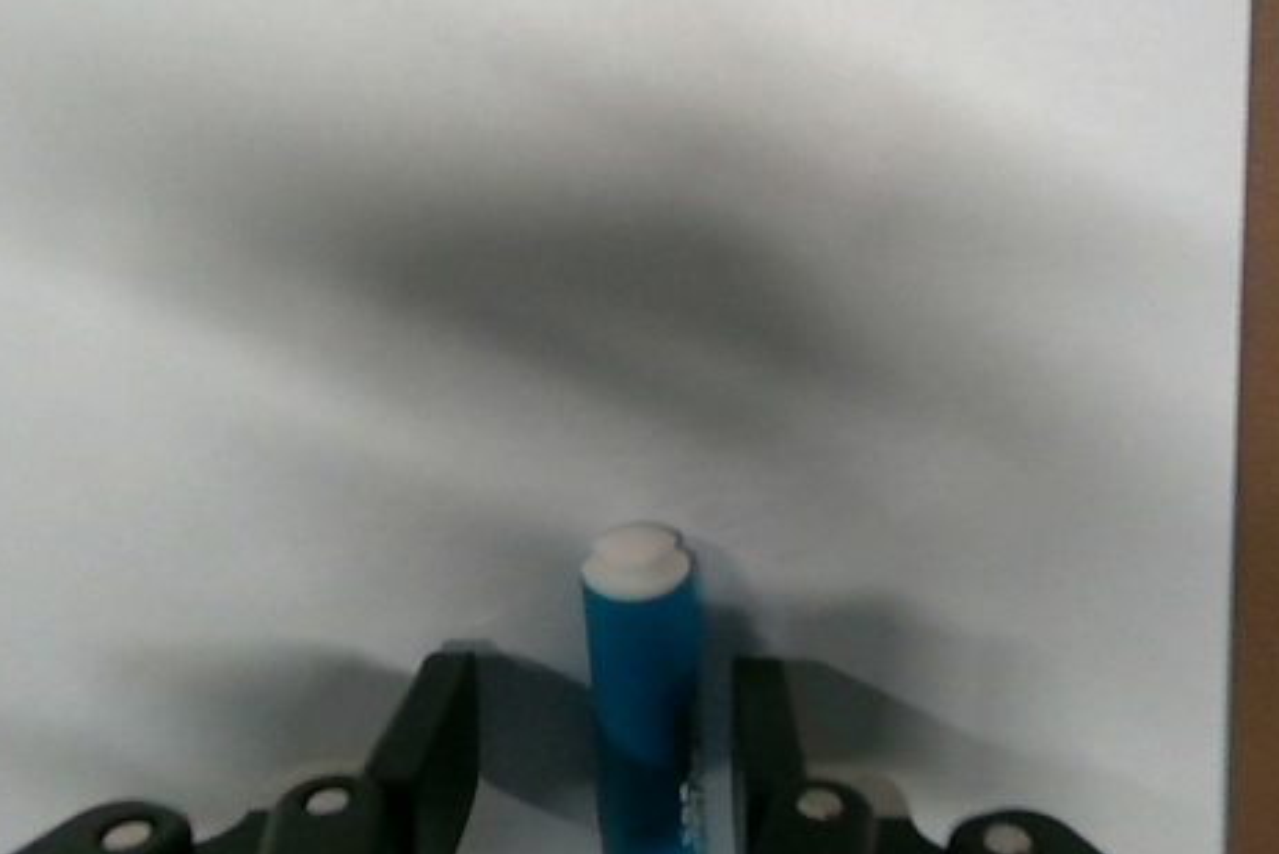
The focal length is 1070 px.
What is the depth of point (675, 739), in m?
0.151
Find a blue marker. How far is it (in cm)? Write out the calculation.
Position in the image: (639, 592)
Endpoints: (597, 759), (694, 756)
Size in pixels = sqrt((694 - 597)^2 + (759 - 756)^2) = 97 px
True size ≈ 1.4 cm
Distance from the camera = focal length * true size / size in pixels = 1070 * 1.4 / 97 = 15.4 cm
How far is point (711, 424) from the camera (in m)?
0.154
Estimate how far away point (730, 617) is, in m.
0.160
